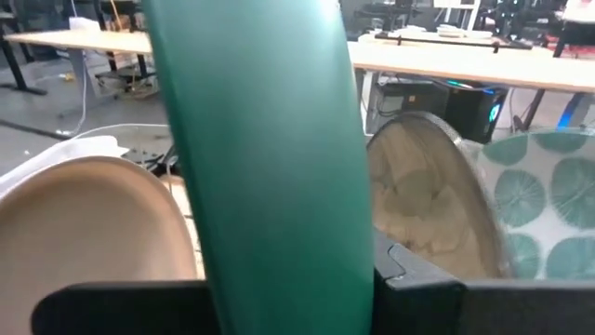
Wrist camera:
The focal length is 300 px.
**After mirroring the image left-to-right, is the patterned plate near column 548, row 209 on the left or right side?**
left

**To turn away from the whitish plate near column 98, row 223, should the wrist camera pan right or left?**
right

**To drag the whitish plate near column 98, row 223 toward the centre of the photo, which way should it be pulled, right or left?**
right

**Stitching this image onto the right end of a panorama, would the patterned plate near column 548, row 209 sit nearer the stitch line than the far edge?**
no

